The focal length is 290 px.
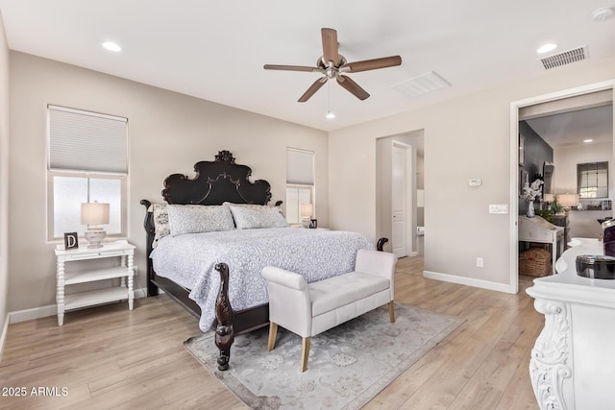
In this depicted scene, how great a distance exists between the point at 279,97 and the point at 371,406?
3869mm

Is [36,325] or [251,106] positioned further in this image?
[251,106]

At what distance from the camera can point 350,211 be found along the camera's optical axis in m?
5.89

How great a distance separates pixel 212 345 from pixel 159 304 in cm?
137

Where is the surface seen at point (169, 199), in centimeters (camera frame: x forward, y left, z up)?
(397, 188, 8)

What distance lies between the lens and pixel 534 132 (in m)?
6.11

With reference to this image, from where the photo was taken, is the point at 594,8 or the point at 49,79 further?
the point at 49,79

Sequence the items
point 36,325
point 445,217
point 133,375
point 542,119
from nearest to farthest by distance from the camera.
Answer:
1. point 133,375
2. point 36,325
3. point 445,217
4. point 542,119

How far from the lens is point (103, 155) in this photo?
352 centimetres

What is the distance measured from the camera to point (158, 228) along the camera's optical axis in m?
3.64

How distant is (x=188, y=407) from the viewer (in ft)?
5.65

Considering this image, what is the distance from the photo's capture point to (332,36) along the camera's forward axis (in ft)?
7.38

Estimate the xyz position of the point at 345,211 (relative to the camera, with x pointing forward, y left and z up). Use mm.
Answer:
(5977, -780, -138)

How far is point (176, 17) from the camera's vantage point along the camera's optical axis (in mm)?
2471

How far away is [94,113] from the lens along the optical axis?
3453 mm

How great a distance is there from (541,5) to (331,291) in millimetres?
2839

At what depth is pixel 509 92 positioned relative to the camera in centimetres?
382

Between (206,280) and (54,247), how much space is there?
2.13m

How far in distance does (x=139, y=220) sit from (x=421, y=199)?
6.72m

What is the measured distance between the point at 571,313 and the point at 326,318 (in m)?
1.56

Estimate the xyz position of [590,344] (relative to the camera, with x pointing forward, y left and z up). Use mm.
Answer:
(959, -933, -459)

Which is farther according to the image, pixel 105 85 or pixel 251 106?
pixel 251 106

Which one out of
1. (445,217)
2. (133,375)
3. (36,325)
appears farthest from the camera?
(445,217)
